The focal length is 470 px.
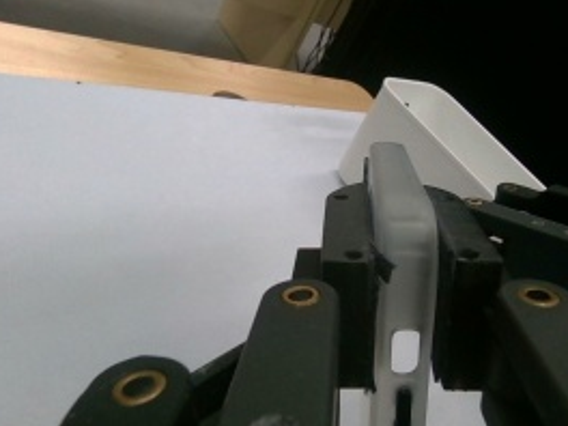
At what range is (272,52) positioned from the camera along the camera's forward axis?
2102 millimetres

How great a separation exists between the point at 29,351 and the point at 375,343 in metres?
0.180

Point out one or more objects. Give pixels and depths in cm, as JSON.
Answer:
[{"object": "white bin", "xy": [424, 140], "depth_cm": 34.1}, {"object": "phone case", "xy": [403, 293], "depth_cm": 8.3}]

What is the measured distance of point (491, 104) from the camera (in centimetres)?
121.2

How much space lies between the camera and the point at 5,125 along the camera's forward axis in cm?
29.8

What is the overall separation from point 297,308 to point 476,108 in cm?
132.9

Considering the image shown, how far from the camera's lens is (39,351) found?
21.3 centimetres

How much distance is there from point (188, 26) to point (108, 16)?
36.5 centimetres

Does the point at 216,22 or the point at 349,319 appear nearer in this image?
the point at 349,319

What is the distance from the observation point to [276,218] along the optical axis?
0.343 meters

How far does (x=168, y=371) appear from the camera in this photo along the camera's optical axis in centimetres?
6.3

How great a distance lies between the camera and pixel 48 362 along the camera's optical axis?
21.2cm

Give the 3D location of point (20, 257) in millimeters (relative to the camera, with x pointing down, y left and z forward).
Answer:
(21, 126, 242)

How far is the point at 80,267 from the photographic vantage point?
0.251 m

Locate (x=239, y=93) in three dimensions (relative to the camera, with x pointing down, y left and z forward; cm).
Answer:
(-12.4, 4.4, 49.8)

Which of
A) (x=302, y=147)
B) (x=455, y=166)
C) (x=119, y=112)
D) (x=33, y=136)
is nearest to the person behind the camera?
(x=33, y=136)

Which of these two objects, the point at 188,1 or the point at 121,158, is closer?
the point at 121,158

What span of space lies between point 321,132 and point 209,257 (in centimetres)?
21.9
